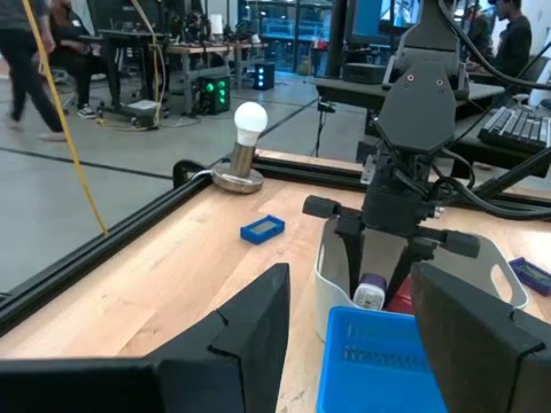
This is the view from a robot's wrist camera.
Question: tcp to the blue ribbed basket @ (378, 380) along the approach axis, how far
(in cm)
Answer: 16 cm.

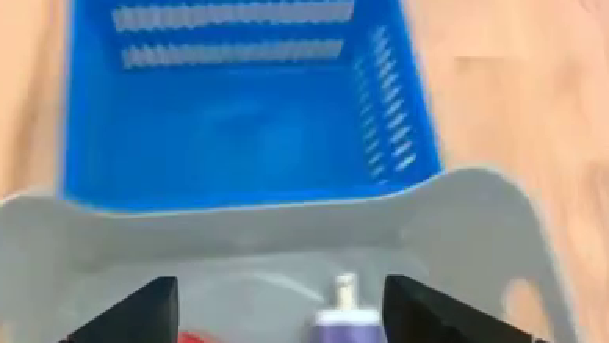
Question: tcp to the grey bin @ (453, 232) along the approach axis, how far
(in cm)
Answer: 9 cm.

